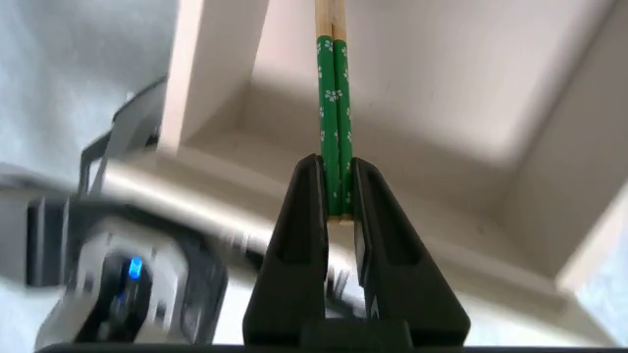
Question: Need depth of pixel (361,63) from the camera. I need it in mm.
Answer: 353mm.

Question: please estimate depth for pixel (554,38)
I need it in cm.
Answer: 30.9cm.

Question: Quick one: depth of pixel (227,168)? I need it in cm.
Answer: 27.5cm.

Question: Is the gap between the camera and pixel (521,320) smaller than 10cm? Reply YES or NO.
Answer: NO.

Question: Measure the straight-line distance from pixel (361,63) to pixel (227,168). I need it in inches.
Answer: 7.4in.

